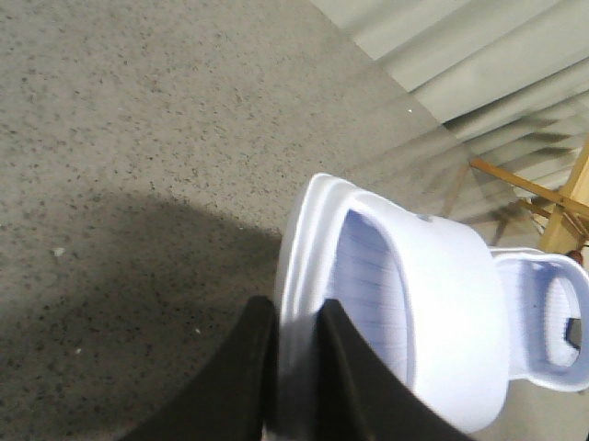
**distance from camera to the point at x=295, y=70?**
Measured from the camera, the point at x=295, y=70 is 441 mm away.

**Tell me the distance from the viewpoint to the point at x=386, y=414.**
As far as I can tell, the point at x=386, y=414 is 68 mm from the camera.

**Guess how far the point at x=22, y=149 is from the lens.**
In camera coordinates, the point at x=22, y=149 has a depth of 192 mm.

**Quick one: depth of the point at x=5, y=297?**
The distance from the camera to the point at x=5, y=297 comes out to 167 mm.

